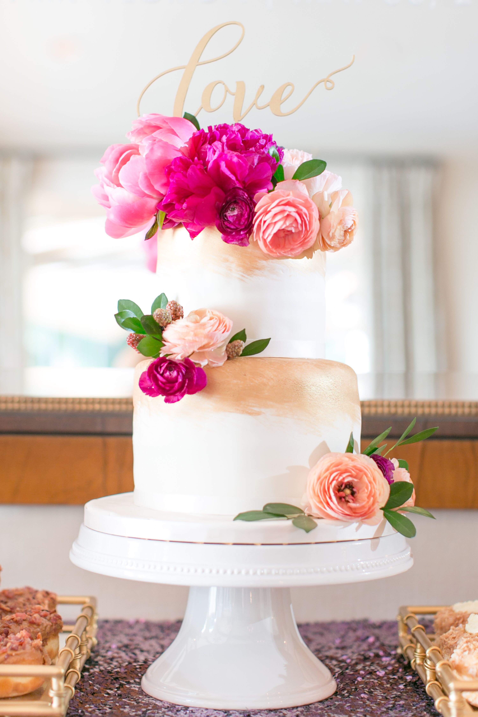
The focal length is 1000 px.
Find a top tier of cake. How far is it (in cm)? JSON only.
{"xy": [248, 290], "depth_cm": 88.7}
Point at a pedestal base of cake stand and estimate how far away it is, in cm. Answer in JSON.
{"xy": [239, 654], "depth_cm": 89.4}
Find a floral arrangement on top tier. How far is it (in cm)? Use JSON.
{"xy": [223, 188], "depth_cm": 85.6}
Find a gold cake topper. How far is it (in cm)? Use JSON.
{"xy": [239, 85], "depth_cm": 92.0}
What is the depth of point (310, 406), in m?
0.87
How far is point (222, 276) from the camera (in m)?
0.89
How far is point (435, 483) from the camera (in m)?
1.23
